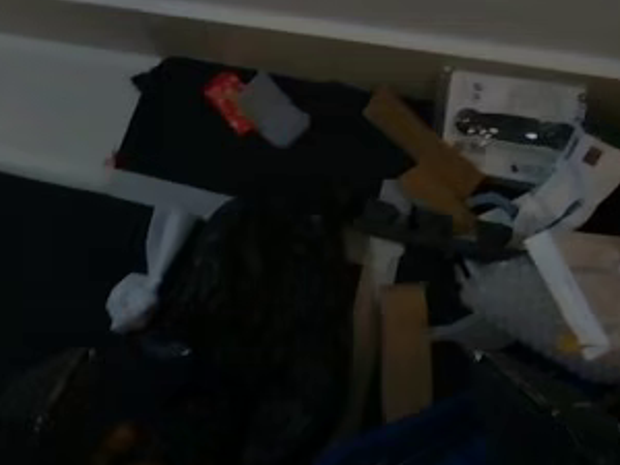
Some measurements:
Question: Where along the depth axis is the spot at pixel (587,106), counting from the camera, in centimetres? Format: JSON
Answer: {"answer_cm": 66.5}

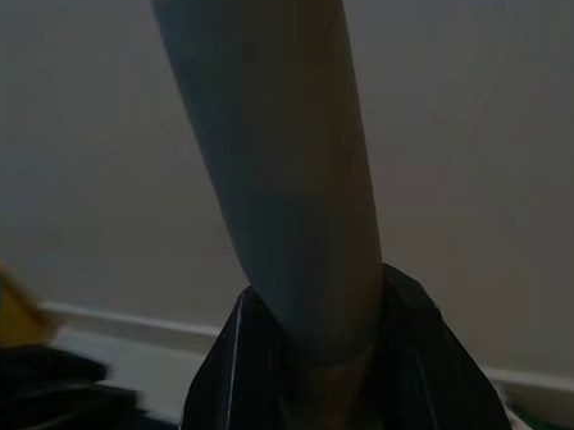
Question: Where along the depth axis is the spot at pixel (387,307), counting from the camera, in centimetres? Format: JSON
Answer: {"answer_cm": 8.5}

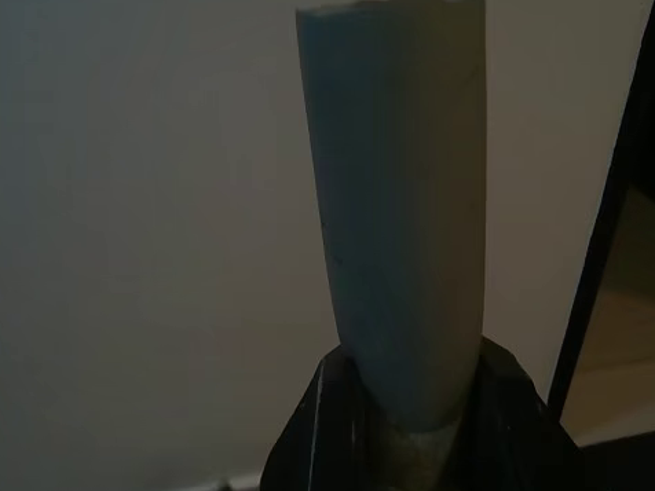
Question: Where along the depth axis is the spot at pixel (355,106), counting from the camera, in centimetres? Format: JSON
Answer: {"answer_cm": 6.2}

